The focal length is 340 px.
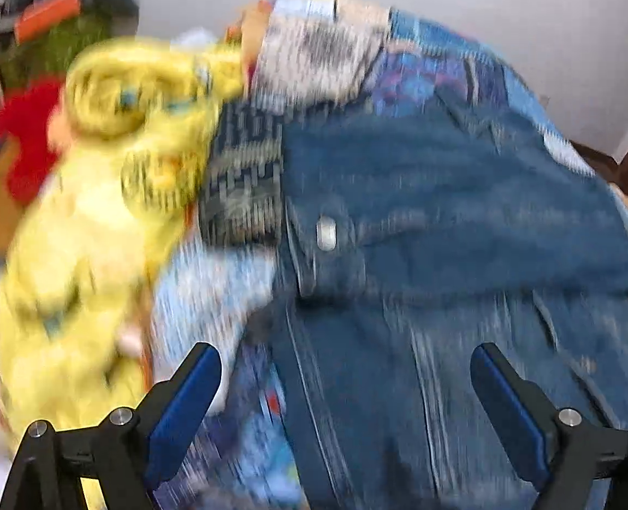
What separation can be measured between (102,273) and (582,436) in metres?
0.324

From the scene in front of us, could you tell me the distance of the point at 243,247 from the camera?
31.9cm

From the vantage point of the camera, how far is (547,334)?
0.215 metres

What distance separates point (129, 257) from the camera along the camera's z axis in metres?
0.271

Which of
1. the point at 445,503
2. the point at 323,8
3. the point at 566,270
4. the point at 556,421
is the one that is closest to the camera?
the point at 556,421

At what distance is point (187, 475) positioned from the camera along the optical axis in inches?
7.63

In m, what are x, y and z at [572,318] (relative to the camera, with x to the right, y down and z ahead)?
(0.224, 0.056, 0.224)

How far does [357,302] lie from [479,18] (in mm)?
1559

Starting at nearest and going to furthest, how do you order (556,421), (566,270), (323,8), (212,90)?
(556,421) < (566,270) < (212,90) < (323,8)

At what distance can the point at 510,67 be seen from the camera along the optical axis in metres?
0.635

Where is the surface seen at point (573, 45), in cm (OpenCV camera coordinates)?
(129.6, -109.4, 106.5)

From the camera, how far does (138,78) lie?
32.4 cm

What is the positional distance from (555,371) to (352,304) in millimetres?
165

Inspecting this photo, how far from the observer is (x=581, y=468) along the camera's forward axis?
41 mm

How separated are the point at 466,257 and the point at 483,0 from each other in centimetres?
148.0

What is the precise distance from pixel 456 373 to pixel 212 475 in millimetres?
187

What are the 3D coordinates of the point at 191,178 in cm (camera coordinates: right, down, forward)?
(-13.0, -7.9, 32.9)

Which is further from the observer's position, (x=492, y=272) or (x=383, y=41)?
(x=383, y=41)

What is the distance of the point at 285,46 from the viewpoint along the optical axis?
47.4 cm

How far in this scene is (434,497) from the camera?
0.480 ft

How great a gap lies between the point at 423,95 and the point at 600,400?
18.44 inches

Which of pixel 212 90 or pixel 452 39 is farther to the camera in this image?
pixel 452 39

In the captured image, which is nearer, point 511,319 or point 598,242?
point 511,319
